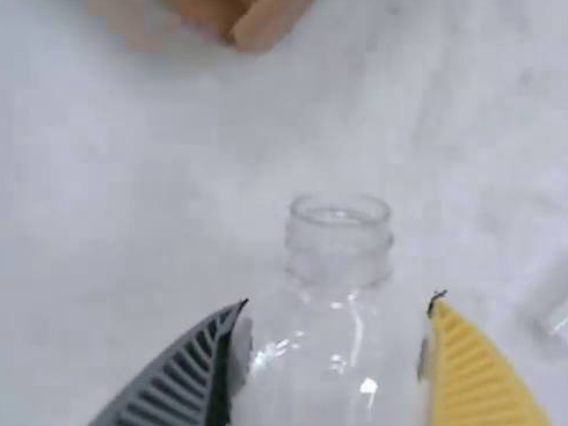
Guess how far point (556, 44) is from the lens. Estimated at 15.3 centimeters.
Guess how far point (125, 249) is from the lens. Estimated at 20.7 centimeters.
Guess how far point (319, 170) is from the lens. Estimated at 17.5 centimeters.
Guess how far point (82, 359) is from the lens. Estimated at 22.4 centimeters.
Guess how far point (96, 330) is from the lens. Estimated at 21.9 centimeters.
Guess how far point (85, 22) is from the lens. Estimated at 18.7 centimeters.
